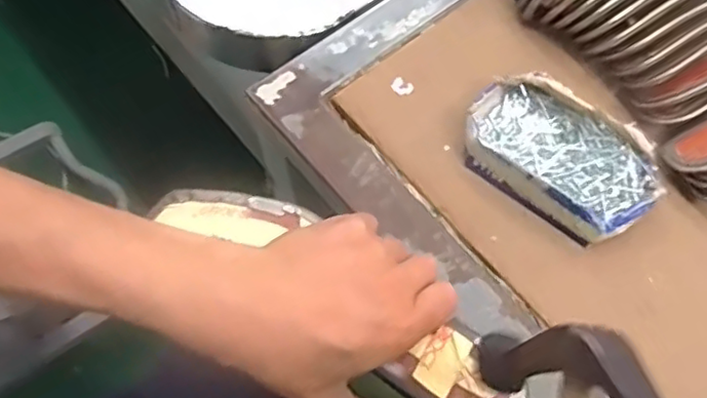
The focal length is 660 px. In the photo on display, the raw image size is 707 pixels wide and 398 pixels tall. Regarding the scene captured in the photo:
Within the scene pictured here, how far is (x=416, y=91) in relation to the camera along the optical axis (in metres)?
0.479

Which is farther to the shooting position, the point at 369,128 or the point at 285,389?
the point at 369,128

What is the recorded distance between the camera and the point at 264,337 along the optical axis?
1.011 ft

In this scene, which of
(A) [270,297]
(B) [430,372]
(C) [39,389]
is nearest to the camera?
(A) [270,297]

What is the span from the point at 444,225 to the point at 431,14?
6.87 inches

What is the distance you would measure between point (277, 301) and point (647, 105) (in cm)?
30.0

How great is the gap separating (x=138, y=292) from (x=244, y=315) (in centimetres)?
4.6

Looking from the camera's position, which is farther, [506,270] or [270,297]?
[506,270]

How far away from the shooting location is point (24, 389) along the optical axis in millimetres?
1072

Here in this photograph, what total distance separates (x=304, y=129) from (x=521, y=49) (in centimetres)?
17.6

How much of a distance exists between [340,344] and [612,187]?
220mm

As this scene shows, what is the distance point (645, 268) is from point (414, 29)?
0.242 m

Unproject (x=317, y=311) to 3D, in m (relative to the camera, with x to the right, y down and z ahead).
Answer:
(-0.016, 0.052, 0.315)

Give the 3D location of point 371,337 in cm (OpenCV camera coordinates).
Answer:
(0.9, 6.7, 32.6)

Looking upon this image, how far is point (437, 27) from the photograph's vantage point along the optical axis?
0.505 m

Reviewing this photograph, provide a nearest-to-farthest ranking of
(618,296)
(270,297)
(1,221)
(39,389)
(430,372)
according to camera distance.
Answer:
(1,221) < (270,297) < (430,372) < (618,296) < (39,389)

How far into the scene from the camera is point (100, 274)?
0.283 meters

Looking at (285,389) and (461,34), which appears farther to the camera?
(461,34)

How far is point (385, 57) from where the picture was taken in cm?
49.4

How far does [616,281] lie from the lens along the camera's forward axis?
0.424 metres

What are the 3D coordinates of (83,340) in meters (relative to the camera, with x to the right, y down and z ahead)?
(-0.428, 0.223, 1.103)

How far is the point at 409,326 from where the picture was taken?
13.30 inches

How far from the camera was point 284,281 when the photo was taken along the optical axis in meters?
0.311
